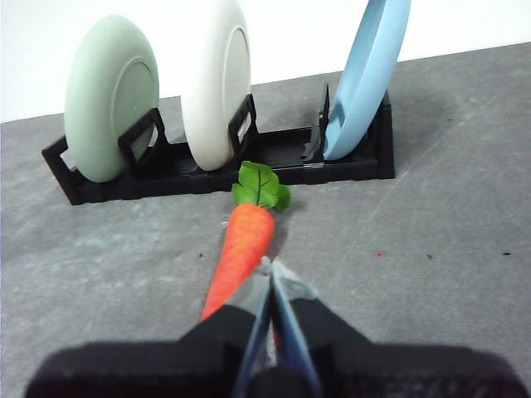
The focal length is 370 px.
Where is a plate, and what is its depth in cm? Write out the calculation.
Pixel: (113, 80)
Edge pixels: (86, 178), (134, 25)
Size in the image = √((134 - 86)² + (178 - 25)²) = 160 px
Real size ≈ 18.2 cm
Distance from the camera = focal length × real size / size in the image = 370 × 18.2 / 160 = 42.1 cm
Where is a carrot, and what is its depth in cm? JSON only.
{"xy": [257, 192], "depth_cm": 34.2}
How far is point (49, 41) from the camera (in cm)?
79.7
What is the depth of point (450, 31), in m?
0.66
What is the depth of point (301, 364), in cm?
8.1
